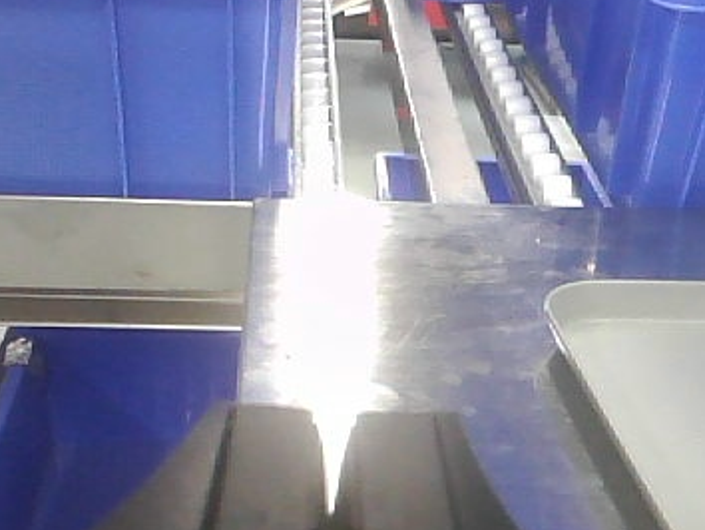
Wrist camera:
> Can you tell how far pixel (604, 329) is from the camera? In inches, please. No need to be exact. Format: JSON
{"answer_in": 18}
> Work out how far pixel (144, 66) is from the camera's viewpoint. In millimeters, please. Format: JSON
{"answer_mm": 554}
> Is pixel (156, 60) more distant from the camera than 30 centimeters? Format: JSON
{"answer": true}
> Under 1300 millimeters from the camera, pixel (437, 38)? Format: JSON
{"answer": true}
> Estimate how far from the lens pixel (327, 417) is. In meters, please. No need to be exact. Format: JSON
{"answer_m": 0.38}
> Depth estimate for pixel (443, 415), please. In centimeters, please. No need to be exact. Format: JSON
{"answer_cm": 12}
